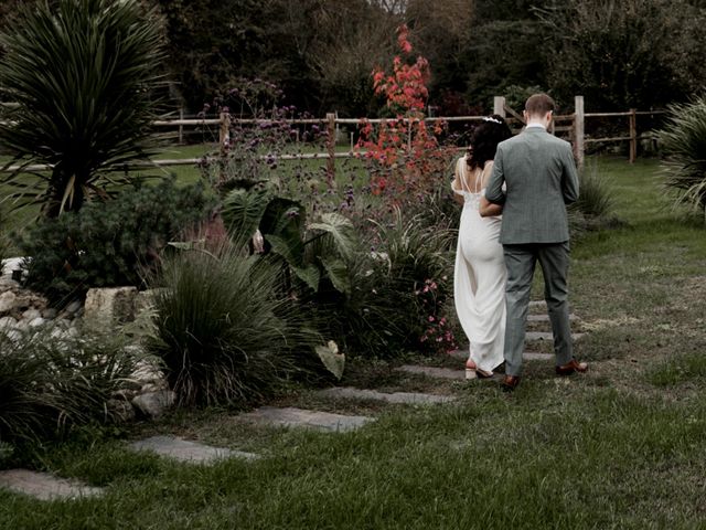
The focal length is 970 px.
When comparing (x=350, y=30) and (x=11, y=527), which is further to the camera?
(x=350, y=30)

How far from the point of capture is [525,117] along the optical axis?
6.56 meters

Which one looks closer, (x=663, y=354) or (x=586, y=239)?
(x=663, y=354)

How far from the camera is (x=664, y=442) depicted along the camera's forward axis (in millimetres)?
4699

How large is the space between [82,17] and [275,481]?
5533 millimetres

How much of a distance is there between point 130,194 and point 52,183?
122cm

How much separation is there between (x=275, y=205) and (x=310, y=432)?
2.28 m

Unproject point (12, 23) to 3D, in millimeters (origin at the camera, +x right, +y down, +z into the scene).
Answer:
(-2986, -2115, 8516)

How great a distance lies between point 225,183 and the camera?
282 inches

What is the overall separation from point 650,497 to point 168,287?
10.6 ft

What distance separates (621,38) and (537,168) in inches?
872

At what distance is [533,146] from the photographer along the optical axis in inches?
248

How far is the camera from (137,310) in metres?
6.94

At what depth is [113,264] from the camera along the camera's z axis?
7.20 meters

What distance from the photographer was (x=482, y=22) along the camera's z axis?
4356 cm

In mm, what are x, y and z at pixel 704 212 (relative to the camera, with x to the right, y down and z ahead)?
(5254, -784, 14516)

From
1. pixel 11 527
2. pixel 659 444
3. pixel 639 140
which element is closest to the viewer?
pixel 11 527

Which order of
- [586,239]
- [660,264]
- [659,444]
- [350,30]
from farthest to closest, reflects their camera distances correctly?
[350,30] → [586,239] → [660,264] → [659,444]

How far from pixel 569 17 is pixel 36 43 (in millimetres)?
26521

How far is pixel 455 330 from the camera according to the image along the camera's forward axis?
829 centimetres

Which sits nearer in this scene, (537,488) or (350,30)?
(537,488)

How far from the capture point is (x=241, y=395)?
5941 millimetres

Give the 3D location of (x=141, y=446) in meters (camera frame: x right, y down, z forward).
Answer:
(-1.09, 0.94, 5.02)
